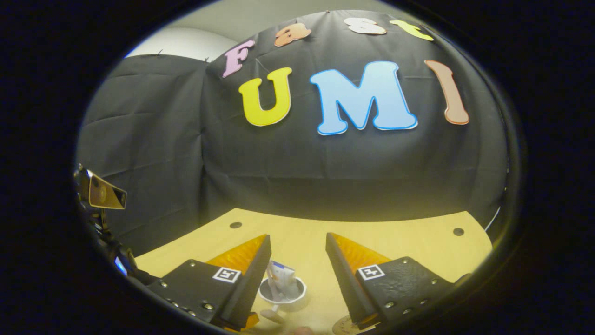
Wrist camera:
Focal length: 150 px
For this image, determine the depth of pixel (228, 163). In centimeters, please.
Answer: 79.1 cm
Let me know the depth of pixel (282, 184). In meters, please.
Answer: 0.683 m
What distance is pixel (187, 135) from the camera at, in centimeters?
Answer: 73.1 cm
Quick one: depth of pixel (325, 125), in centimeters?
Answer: 54.0 cm
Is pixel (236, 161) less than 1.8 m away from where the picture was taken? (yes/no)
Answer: yes
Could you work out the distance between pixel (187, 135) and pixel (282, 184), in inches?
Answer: 28.1 in
